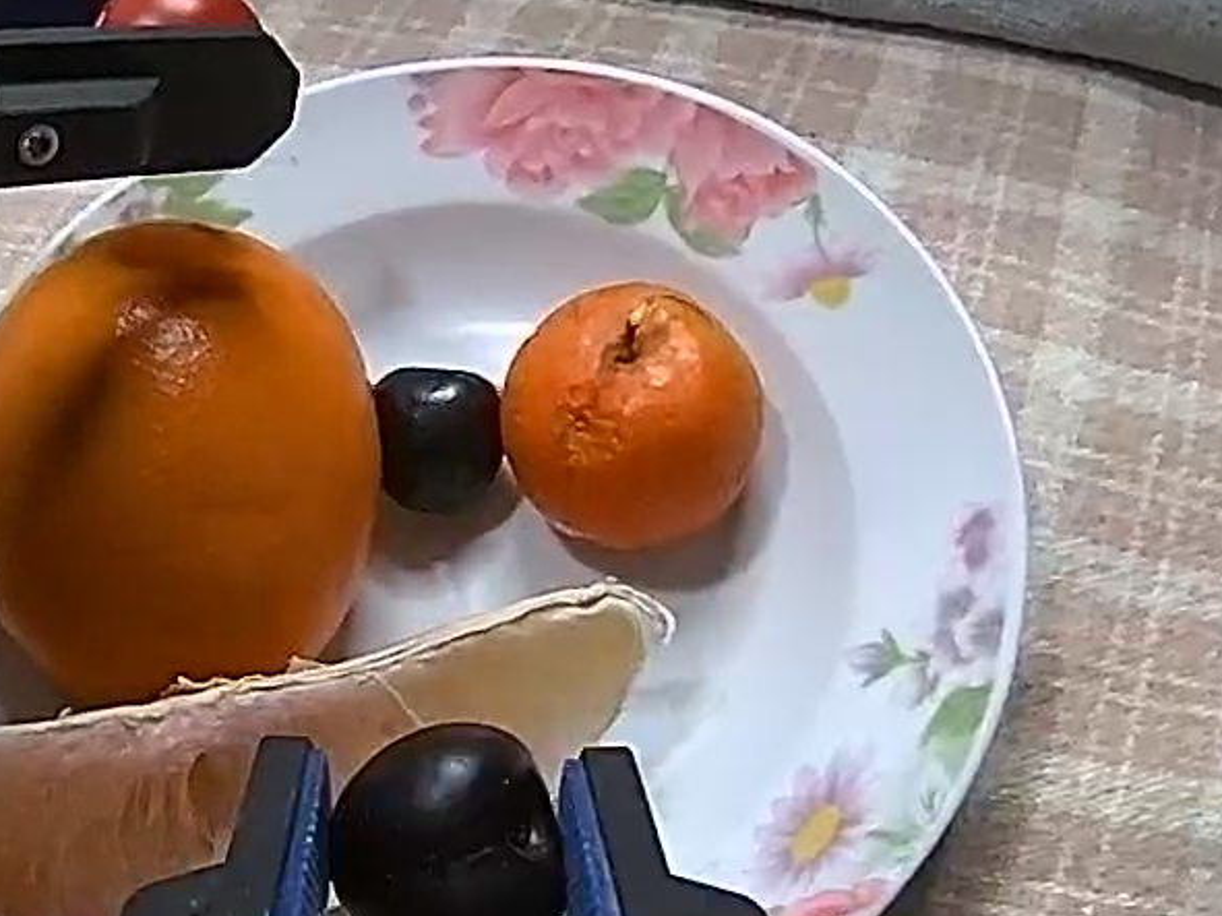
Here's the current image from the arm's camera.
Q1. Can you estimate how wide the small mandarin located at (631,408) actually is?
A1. Approximately 4.0 centimeters

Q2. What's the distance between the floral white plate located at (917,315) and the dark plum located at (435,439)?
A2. Approximately 7.9 centimeters

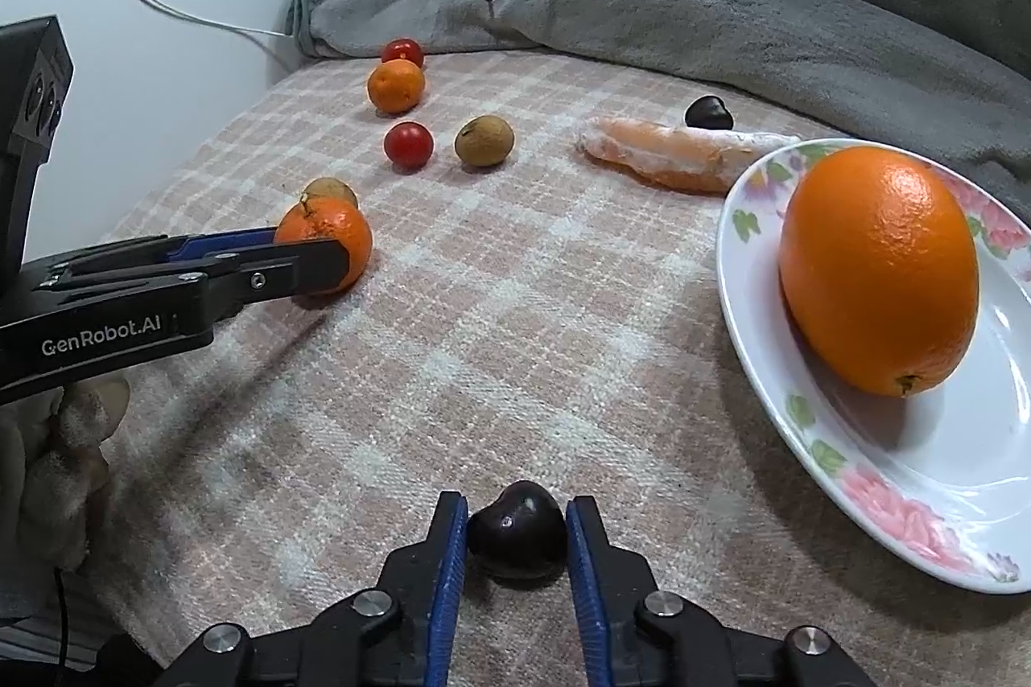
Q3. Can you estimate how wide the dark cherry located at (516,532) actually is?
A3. Approximately 2.3 centimeters

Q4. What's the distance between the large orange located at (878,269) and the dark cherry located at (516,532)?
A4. Approximately 10.8 centimeters

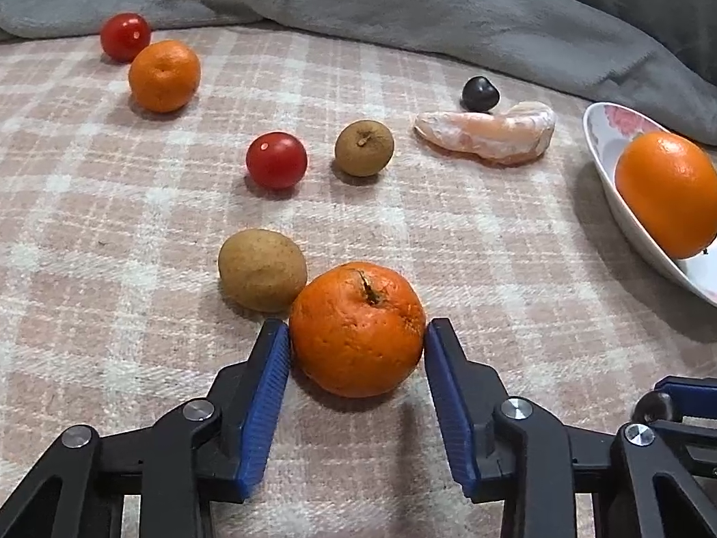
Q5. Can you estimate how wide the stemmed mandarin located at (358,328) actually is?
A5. Approximately 3.9 centimeters

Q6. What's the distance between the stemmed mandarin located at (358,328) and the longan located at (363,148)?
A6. Approximately 9.3 centimeters

